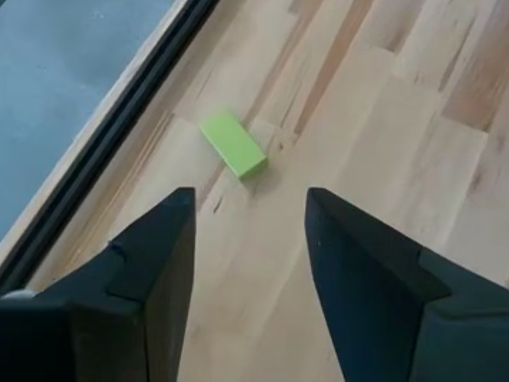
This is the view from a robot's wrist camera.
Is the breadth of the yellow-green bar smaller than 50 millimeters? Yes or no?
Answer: Yes
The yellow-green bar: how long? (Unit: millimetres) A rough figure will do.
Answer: 66
